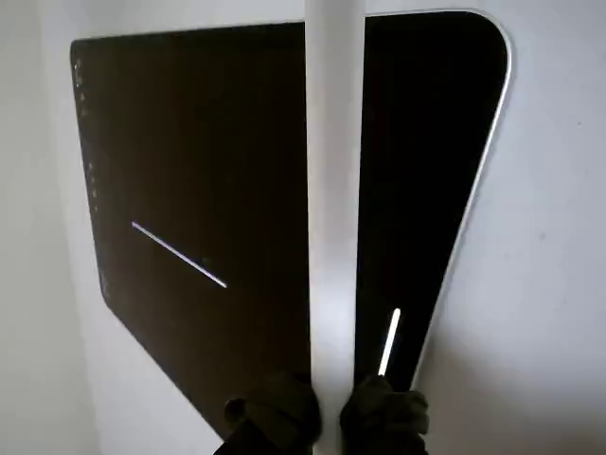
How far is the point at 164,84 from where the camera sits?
0.485 feet

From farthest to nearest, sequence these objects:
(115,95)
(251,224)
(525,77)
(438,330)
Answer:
(115,95), (251,224), (438,330), (525,77)

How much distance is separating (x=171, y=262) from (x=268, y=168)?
9.7 cm

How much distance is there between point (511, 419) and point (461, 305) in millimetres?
29

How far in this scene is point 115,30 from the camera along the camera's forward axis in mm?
171

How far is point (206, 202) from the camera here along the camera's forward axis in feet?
0.48

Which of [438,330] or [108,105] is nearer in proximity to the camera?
[438,330]

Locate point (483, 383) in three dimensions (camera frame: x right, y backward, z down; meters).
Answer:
(0.051, -0.081, 0.033)

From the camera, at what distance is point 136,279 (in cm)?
23.0

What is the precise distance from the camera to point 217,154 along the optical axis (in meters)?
0.13

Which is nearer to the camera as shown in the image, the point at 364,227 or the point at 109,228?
the point at 364,227

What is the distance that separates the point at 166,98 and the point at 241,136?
55 millimetres

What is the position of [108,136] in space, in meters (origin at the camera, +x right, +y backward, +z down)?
(-0.105, -0.206, -0.071)

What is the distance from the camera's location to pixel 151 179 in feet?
0.58

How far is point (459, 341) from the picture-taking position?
0.272ft

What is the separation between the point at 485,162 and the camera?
0.230ft

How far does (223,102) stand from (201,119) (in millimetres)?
17
